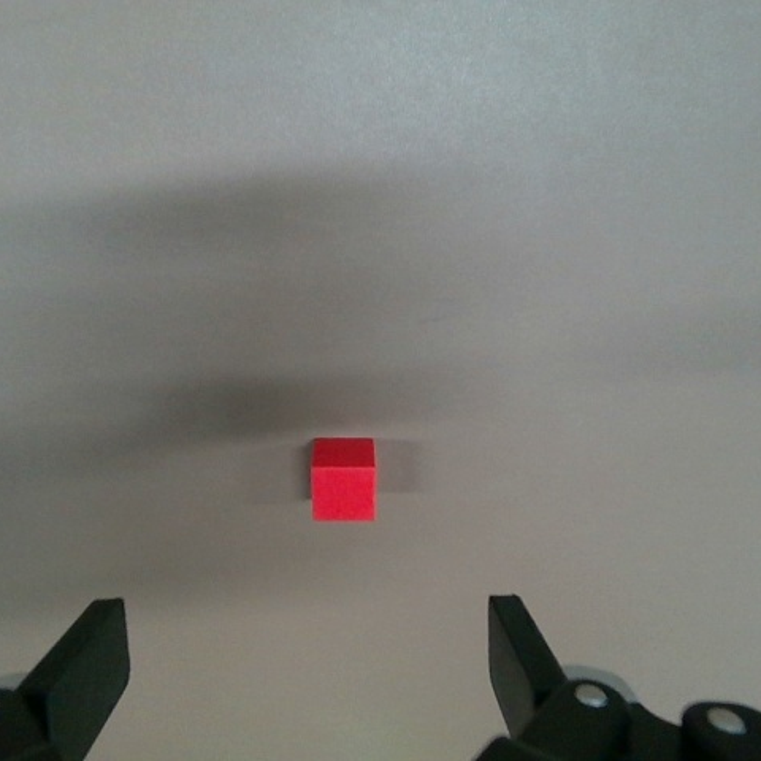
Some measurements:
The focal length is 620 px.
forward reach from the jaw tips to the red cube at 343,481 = 0.170 metres
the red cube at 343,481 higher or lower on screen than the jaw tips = higher
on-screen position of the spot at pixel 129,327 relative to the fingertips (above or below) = above
